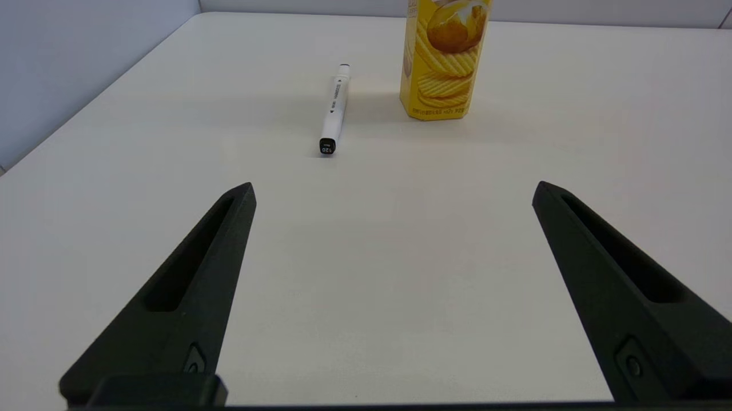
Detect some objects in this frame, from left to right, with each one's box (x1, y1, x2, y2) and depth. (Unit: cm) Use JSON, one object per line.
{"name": "white marker pen", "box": [320, 64, 350, 154], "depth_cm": 32.2}
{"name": "yellow snack box", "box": [400, 0, 492, 120], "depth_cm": 29.7}

